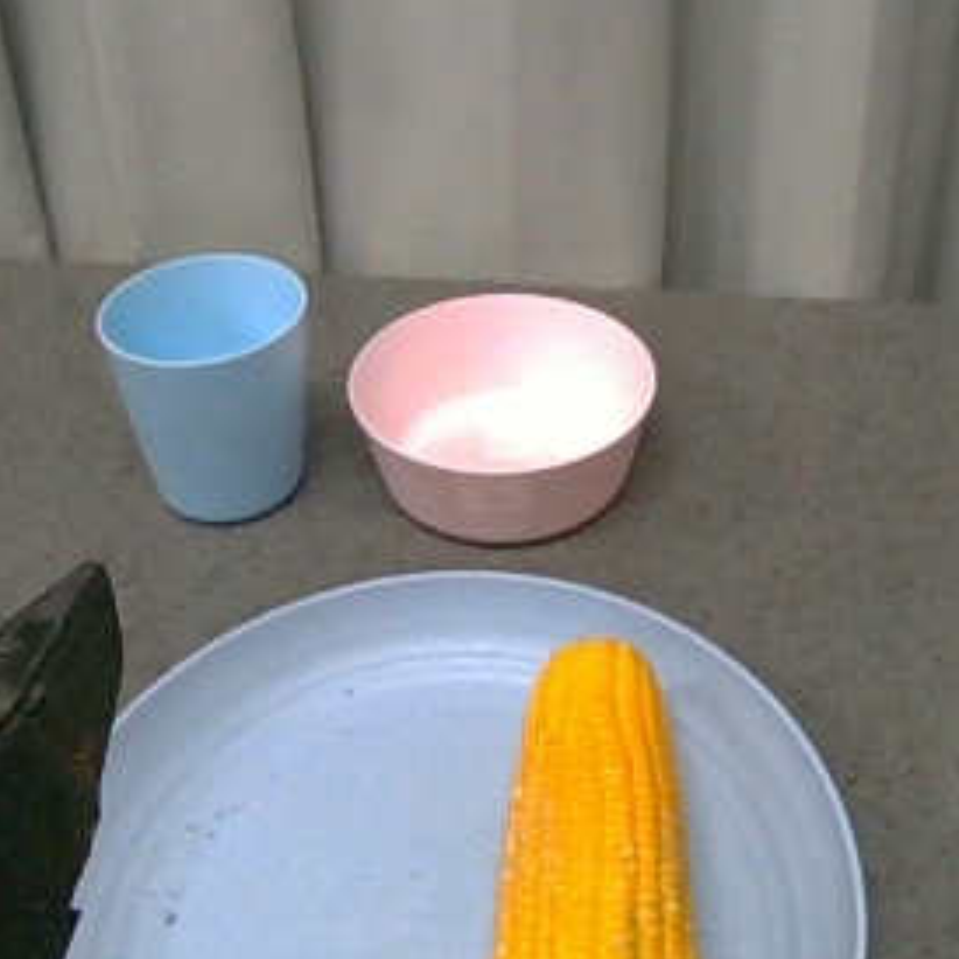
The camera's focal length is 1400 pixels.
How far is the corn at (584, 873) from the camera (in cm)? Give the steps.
True span ≈ 4.8 cm
Endpoints: (502, 873), (687, 873)
Span in pixels = 687 - 502 = 185 px
Distance from the camera = focal length * true span / span in pixels = 1400 * 4.8 / 185 = 36.3 cm
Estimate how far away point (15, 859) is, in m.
0.08
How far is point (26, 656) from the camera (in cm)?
8.6
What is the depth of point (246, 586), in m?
0.51
